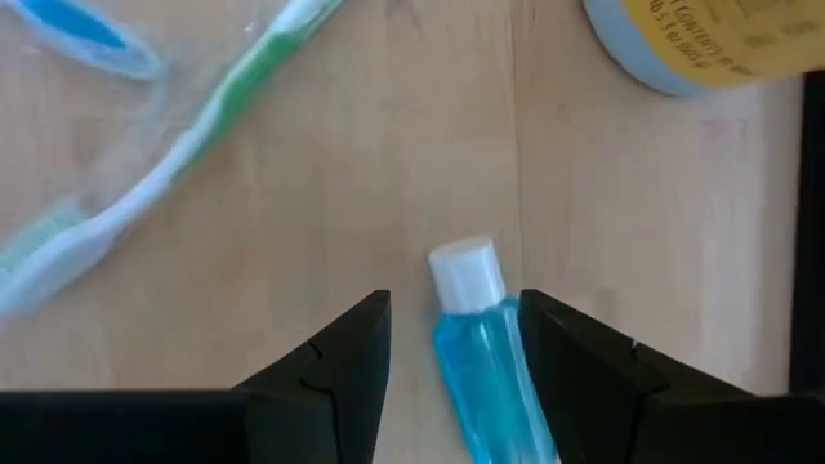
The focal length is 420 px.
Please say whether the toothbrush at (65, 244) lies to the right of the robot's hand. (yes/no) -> No
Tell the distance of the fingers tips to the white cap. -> Approximately 3.2cm.
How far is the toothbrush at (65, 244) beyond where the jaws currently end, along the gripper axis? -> 0.8cm from the fingertips.
